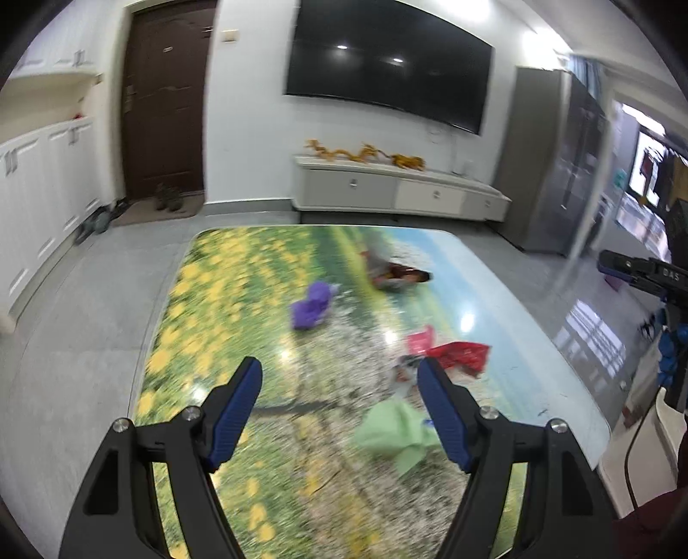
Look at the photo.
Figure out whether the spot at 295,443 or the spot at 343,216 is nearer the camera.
the spot at 295,443

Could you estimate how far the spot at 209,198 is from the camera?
158 centimeters

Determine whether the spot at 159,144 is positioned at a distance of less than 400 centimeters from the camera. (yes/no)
yes

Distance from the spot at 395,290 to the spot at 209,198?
167 centimeters

